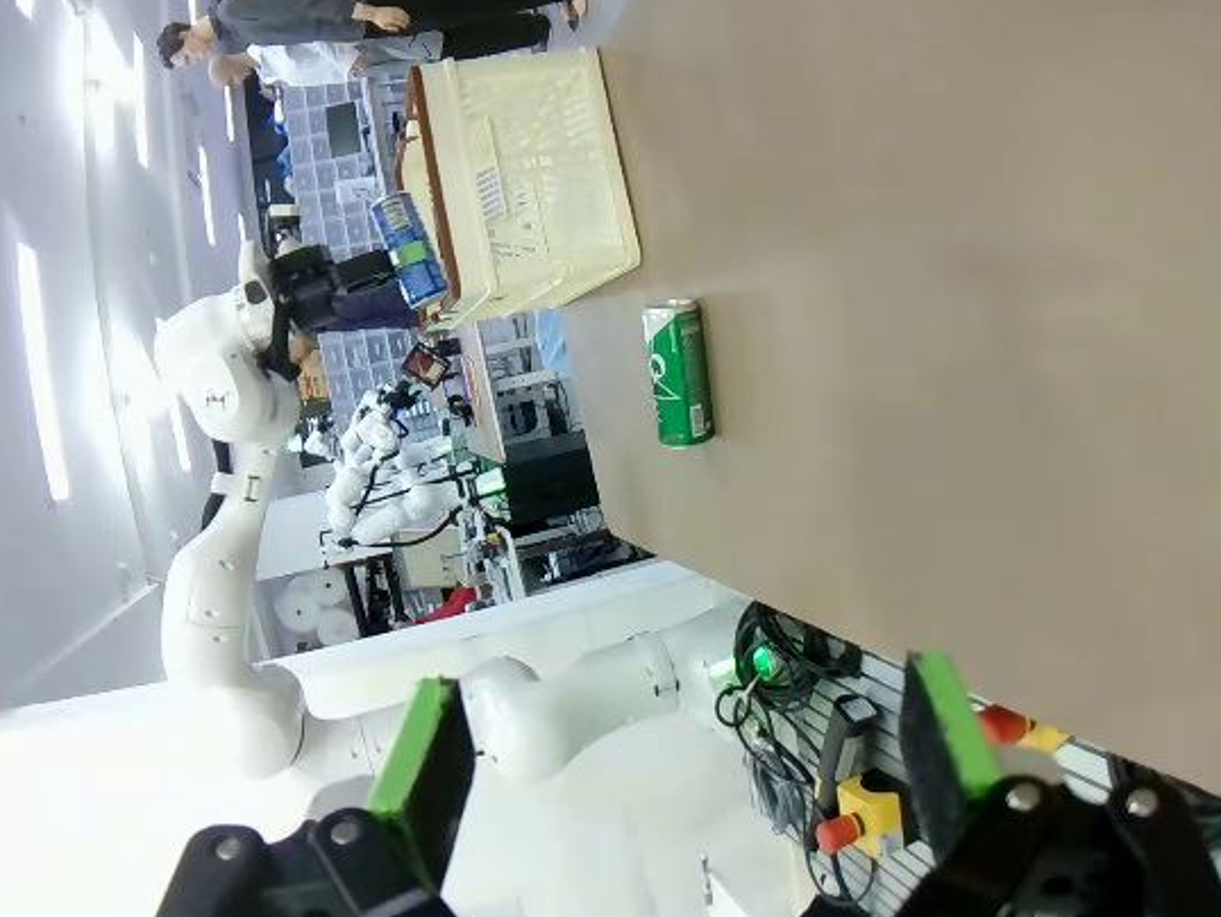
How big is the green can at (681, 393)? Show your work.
Physical size ≈ 13.1 cm
Opposite edges: (670, 300), (688, 444)
Size in the image = √((688 − 670)² + (444 − 300)²) = 145 px
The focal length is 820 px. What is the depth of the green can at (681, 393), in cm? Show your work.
Depth = focal length × physical size / size in the image = 820 × 13.1 / 145 = 74.1 cm
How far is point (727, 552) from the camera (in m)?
0.780
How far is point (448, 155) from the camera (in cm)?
76.3
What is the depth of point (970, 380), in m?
0.404
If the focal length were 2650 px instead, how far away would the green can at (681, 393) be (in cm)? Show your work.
Depth = focal length × physical size / size in the image = 2650 × 13.1 / 145 = 239.4 cm
